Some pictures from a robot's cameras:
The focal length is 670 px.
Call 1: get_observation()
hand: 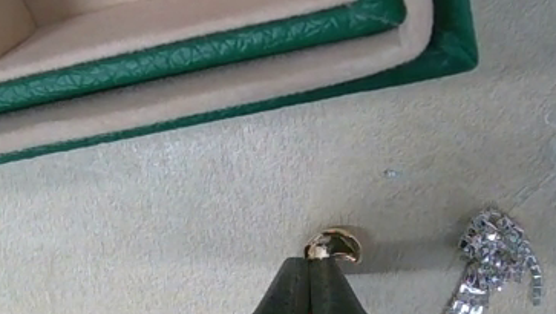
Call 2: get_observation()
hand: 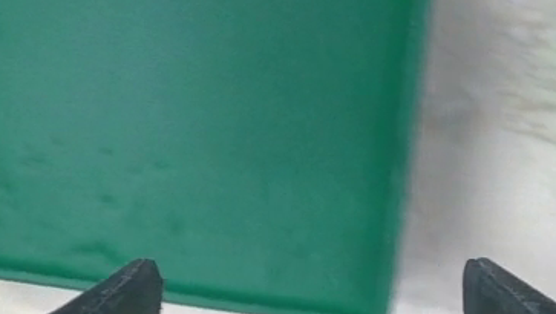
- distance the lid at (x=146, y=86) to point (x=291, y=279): 4 inches
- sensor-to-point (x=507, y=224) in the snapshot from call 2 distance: 13 inches
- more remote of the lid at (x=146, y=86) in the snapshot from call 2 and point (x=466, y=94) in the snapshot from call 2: Point (x=466, y=94) in the snapshot from call 2
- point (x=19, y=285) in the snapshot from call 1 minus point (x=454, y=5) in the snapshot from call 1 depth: 4 inches
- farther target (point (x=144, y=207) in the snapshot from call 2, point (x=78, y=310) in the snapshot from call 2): Point (x=144, y=207) in the snapshot from call 2
